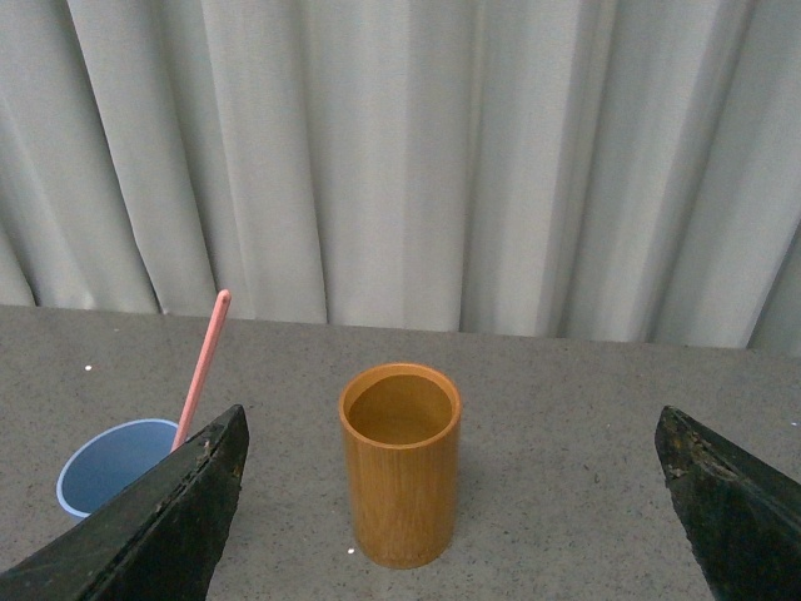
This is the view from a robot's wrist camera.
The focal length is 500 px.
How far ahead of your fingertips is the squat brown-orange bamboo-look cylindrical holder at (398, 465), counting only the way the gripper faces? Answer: The squat brown-orange bamboo-look cylindrical holder at (398, 465) is 142 millimetres ahead.
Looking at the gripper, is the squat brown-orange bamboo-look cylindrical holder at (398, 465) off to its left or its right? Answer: I'm going with left.
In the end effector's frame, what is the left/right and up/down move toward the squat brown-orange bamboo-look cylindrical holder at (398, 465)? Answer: The sideways and vertical offset from the gripper's axis to the squat brown-orange bamboo-look cylindrical holder at (398, 465) is 10 millimetres to the left and 170 millimetres down.
